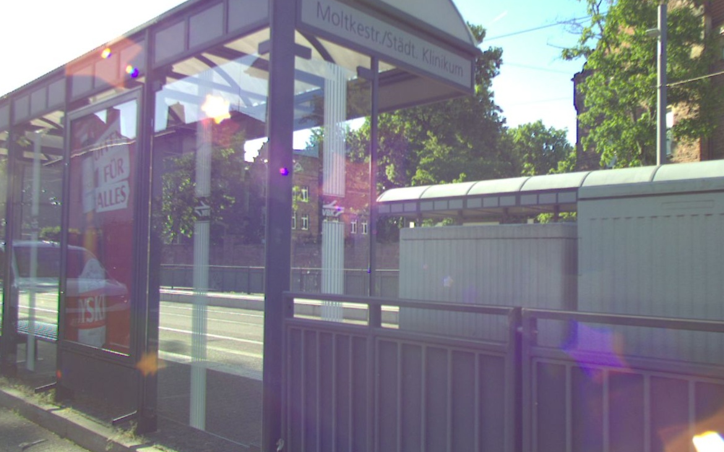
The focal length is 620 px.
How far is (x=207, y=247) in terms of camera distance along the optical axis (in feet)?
11.8

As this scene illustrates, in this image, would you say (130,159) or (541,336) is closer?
(130,159)

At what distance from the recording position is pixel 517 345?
11163 mm

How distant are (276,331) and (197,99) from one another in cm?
1003

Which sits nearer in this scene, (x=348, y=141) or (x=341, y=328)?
(x=348, y=141)

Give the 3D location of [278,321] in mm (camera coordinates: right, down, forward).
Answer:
(-2117, 2361, 15767)

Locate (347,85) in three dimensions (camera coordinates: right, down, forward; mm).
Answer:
(-80, -779, 3558)

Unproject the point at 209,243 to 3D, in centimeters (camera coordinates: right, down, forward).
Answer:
(-85, 10, 351)

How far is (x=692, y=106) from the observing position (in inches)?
1183

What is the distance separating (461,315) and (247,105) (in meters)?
8.42

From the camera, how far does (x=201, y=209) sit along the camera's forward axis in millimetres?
3615

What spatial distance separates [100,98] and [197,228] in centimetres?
161

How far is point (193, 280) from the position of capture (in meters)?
3.66

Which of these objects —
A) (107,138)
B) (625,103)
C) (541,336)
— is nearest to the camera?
(107,138)

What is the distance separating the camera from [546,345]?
11.2 m

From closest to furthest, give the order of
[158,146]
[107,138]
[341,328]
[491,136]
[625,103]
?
[158,146]
[107,138]
[341,328]
[625,103]
[491,136]

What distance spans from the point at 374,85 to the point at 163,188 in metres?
1.63

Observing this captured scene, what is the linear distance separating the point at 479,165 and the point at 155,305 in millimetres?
34833

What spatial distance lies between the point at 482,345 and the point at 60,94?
8207 millimetres

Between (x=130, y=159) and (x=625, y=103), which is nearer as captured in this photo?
(x=130, y=159)

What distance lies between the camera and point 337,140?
348cm

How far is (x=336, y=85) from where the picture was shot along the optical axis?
3484 mm

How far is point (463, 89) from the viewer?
4.55 metres
